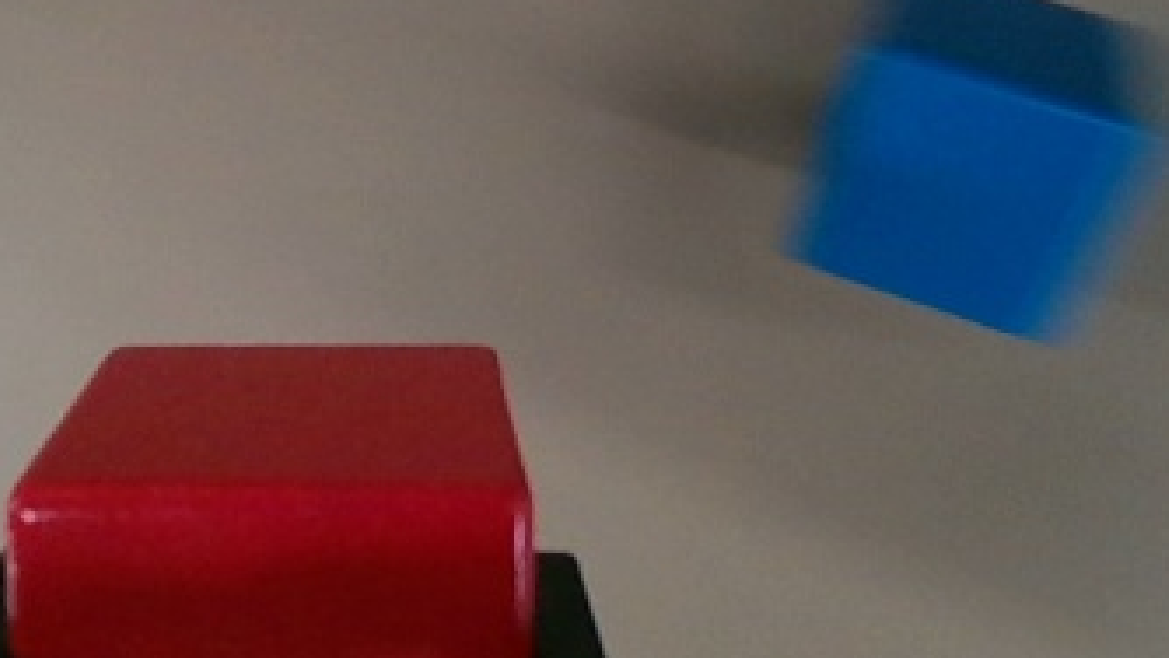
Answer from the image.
> Which side of centre, left or right, is the only one the blue cube at <974, 155> is present in?
right
> To shrink the gap between the blue cube at <974, 155> and the red block at <274, 649>, which way in the picture should the blue cube at <974, 155> be slid, right or left?
left
> Suppose a toy car drives from the red block at <274, 649> straight to the photo's left side. Does it have to cross the middle of the photo?
no
> In OpenGL-style texture coordinates with v = 0 at the bottom of the image, which has the greater v, the red block at <274, 649> or the blue cube at <974, 155>?
the blue cube
